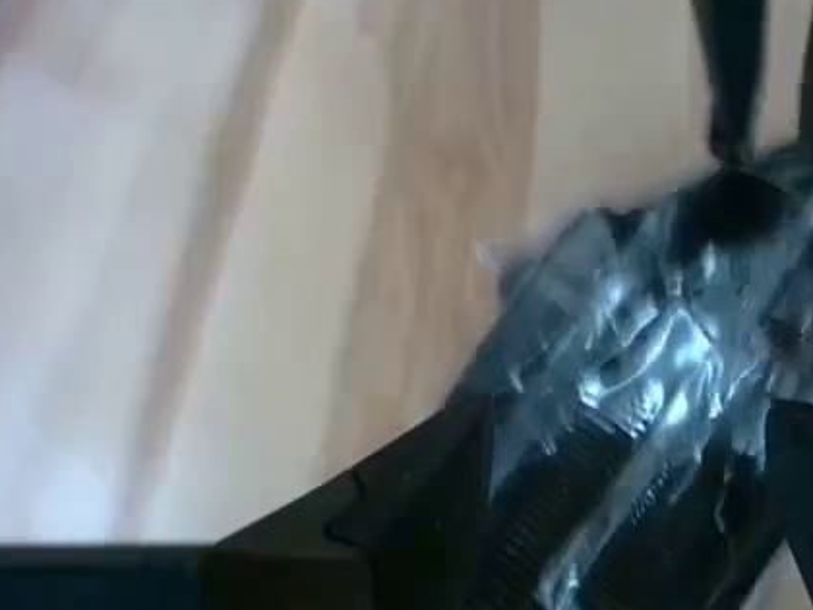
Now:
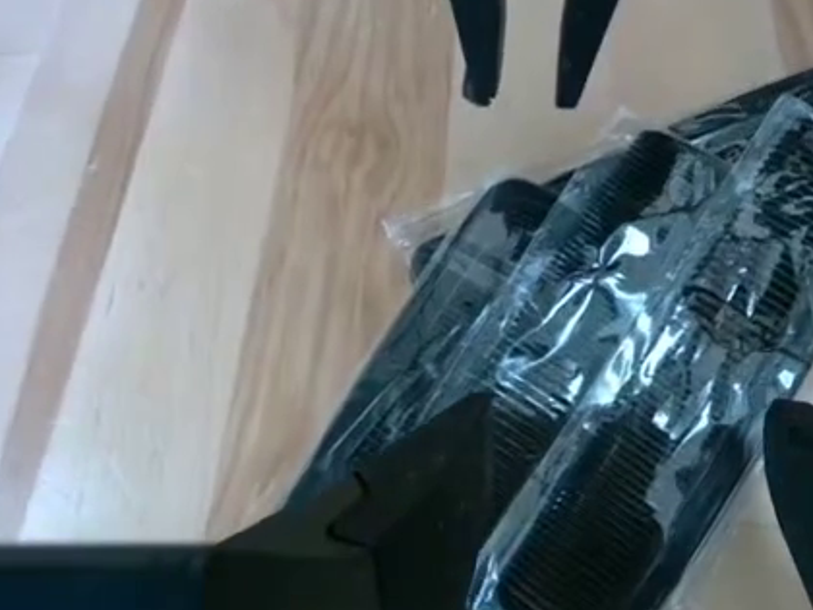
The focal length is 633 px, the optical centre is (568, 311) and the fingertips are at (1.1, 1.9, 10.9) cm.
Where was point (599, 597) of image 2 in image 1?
[669, 604]
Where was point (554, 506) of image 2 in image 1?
[633, 520]
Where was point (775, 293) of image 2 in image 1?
out of view
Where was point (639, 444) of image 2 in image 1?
[715, 463]
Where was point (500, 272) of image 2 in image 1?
[584, 296]
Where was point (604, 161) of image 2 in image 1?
[683, 194]
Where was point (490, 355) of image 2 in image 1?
[575, 374]
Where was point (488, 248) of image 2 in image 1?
[573, 273]
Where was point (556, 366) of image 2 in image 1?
[637, 389]
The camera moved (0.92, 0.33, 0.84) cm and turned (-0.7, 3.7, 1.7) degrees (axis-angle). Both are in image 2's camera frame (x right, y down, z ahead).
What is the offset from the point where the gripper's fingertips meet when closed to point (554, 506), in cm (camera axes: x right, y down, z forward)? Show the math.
Match in image 1: (633, 520)
Lens distortion: small
Corrected for the turn = (633, 520) rotated by (0.7, -3.7, -1.7) degrees = (598, 509)
Shift in x = 598 - 554 = 44 px
Pixels from centre = 598 - 568 = 30 px
Depth = (focal length * move right - pixels from centre * move ahead) / shift = (633 * 0.92 - 30 * 0.84) / 44 = (582.36 - 25.2) / 44 = 557.16 / 44 = 12.7 cm
Right of the camera = (x - centre x) * depth / focal length = (554 - 568) * 12.7 / 633 = -0.3 cm
Down from the camera = (y - centre y) * depth / focal length = (506 - 311) * 12.7 / 633 = 3.9 cm
From the fingertips = (right, down, depth) - fingertips = (-0.3, 3.9, 12.7) - (1.1, 1.9, 10.9) = (-1.4, 2.0, 1.8) cm
Between the fingers? no
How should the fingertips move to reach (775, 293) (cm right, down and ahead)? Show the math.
Match in image 1: out of view, so can't triangulate
Depth ≈ 13.1 cm
Right of the camera = (x - centre x) * depth / focal length = (775 - 568) * 13.1 / 633 = 4.3 cm
Down from the camera = (y - centre y) * depth / focal length = (293 - 311) * 13.1 / 633 = -0.4 cm
From the fingertips = (right, down, depth) - fingertips = (4.3, -0.4, 13.1) - (1.1, 1.9, 10.9) = (3.2, -2.3, 2.2) cm
Between the fingers? no
